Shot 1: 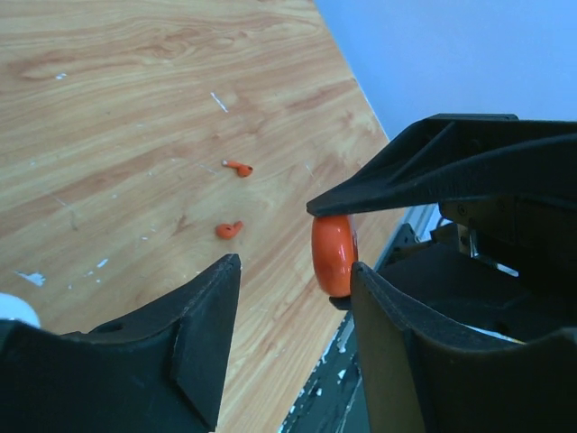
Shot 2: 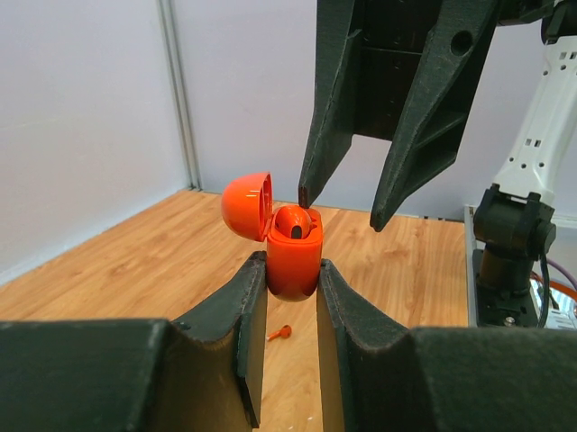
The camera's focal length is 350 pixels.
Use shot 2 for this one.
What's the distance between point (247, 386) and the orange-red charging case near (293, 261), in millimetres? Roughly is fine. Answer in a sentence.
The 3D distance between point (247, 386) and the orange-red charging case near (293, 261) comes to 42 millimeters.
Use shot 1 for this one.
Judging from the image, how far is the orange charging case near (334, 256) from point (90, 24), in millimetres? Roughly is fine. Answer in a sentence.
The Euclidean distance from the orange charging case near (334, 256) to point (90, 24) measures 308 millimeters.
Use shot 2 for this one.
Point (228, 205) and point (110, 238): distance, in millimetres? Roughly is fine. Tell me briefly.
Straight-line distance, point (228, 205) to point (110, 238): 693 millimeters.
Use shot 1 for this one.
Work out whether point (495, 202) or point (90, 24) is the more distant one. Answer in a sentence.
Checking point (495, 202) against point (90, 24), the farther from the camera turns out to be point (90, 24).
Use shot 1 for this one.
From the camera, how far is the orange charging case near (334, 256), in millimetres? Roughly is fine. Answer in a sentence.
From where the picture was taken, the orange charging case near (334, 256) is about 163 millimeters away.
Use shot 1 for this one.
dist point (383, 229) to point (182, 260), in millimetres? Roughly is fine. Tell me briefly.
Straight-line distance, point (383, 229) to point (182, 260): 370 millimeters.
